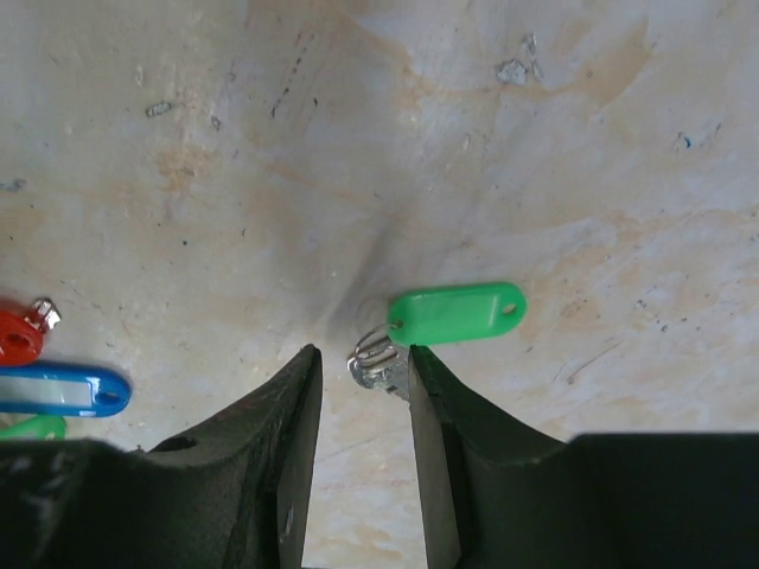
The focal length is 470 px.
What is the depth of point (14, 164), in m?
0.11
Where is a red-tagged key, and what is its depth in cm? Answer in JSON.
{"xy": [21, 331], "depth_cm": 13.6}
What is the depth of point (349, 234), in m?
0.14
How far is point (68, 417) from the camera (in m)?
0.17
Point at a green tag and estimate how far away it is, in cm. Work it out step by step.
Pixel: (446, 314)
Opposite edges: (387, 322), (526, 305)
Span in the image = √((526 − 387)² + (322 − 305)²) = 140 px
Physical span ≈ 4.8 cm
Distance = focal length × physical span ÷ span in the image = 470 × 4.8 ÷ 140 = 16.1 cm
